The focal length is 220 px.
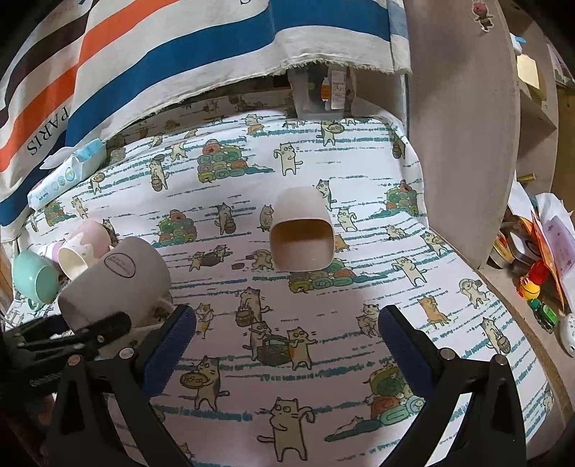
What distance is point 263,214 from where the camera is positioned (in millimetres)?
342

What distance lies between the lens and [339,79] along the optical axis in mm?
242

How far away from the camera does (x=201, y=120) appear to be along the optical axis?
1.139ft

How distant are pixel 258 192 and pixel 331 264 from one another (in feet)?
0.52

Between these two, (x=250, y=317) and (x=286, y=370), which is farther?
(x=250, y=317)

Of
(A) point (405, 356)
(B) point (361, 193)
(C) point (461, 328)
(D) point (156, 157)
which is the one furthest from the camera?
(B) point (361, 193)

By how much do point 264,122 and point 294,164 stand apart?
8.9 cm

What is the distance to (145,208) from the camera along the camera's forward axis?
1.000 feet

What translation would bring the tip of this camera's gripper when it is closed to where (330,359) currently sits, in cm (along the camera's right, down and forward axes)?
(3.4, 5.9, 3.0)

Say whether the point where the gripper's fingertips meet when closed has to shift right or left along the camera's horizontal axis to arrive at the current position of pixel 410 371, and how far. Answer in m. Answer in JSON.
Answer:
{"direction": "right", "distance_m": 0.048}

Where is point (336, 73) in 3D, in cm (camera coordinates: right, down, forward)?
(6.8, -23.3, 23.3)

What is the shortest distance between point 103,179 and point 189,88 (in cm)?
20.4

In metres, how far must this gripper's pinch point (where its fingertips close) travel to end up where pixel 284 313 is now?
0.08

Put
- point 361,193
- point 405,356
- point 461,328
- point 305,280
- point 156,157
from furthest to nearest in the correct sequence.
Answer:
point 361,193, point 156,157, point 305,280, point 461,328, point 405,356

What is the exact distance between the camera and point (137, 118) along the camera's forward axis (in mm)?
273

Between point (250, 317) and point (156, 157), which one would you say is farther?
point (156, 157)

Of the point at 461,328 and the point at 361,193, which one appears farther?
the point at 361,193

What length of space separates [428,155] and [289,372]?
0.34 metres

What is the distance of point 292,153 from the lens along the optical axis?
0.31 meters

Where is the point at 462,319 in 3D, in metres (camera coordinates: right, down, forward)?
(0.177, 0.078, 0.161)

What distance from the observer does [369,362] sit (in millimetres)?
151

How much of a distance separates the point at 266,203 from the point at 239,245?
80 mm

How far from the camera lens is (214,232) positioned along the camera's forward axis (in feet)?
1.11

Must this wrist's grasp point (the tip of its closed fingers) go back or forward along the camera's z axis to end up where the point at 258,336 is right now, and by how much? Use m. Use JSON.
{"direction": "forward", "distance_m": 0.055}

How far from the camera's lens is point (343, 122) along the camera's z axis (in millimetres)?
291

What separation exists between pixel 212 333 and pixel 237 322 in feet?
0.09

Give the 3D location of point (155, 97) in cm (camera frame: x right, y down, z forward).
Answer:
(-20.7, -22.9, 24.5)
